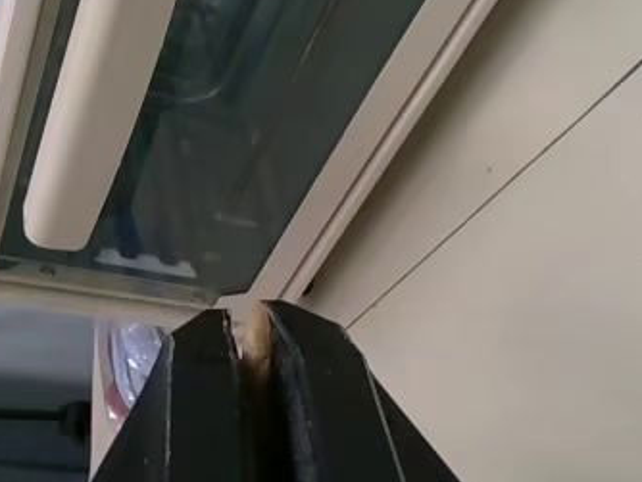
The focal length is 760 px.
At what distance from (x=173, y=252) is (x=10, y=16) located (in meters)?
0.144

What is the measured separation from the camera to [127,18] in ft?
0.814

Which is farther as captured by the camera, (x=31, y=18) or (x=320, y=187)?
(x=320, y=187)

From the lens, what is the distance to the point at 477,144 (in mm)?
337

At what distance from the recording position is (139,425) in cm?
7.0

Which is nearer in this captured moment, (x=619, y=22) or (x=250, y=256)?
(x=619, y=22)

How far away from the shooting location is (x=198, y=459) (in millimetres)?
64

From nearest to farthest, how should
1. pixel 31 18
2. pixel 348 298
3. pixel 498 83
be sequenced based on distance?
pixel 31 18, pixel 498 83, pixel 348 298

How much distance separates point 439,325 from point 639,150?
0.114m

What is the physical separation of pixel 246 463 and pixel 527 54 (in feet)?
0.929

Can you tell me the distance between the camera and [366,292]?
39.8 cm

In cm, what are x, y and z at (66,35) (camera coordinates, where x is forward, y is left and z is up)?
(27.8, 9.6, 7.8)

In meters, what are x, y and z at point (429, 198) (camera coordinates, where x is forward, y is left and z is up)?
(0.361, -0.049, 0.019)

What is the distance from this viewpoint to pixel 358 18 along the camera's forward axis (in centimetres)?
30.6

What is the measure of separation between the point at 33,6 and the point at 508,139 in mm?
192

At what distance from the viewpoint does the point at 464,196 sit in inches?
13.39

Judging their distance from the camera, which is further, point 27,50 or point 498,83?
point 498,83

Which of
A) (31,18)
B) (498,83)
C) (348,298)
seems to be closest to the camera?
(31,18)

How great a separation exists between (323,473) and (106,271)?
0.316 m

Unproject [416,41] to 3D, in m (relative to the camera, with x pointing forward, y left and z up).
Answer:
(0.318, -0.037, 0.081)

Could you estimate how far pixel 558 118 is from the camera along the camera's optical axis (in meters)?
0.298

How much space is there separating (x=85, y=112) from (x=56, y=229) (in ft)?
0.192

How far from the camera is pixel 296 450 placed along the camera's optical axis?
71 mm
